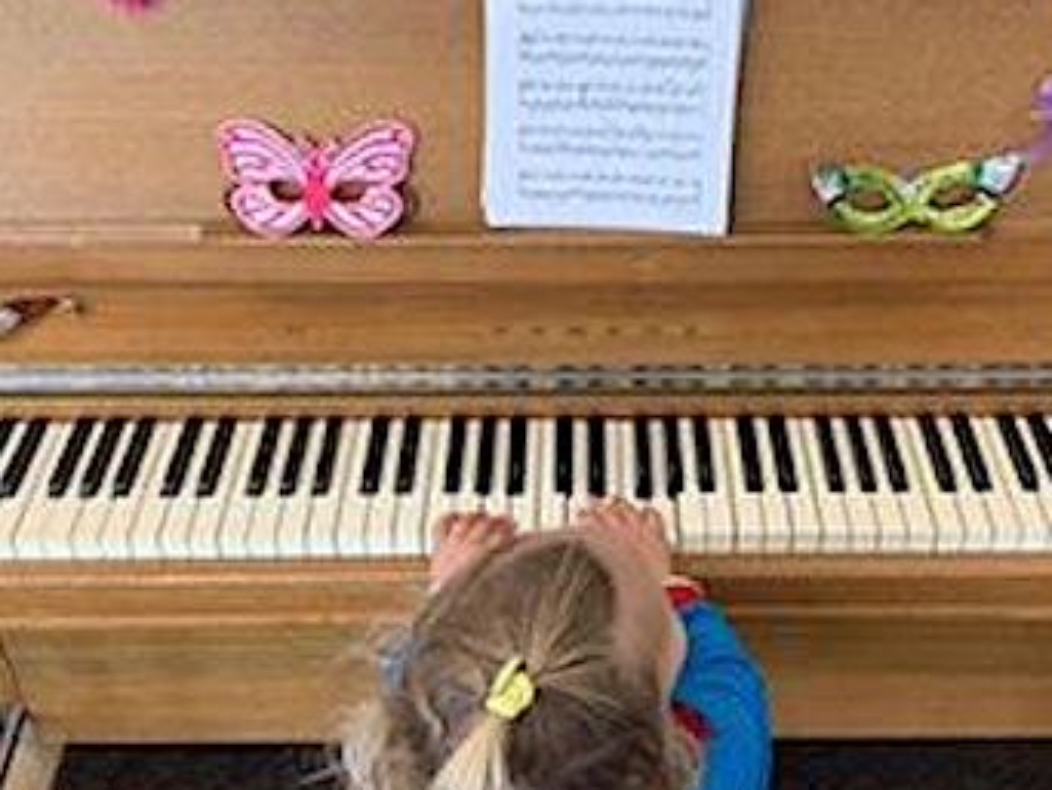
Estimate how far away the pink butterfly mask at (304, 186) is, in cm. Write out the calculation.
Endpoints: (217, 149), (415, 149)
Actual span ≈ 17.6 cm
Span in the image = 415 - 217 = 198 px
Focal length ≈ 1700 px
Depth = focal length × actual span / span in the image = 1700 × 17.6 / 198 = 151.1 cm
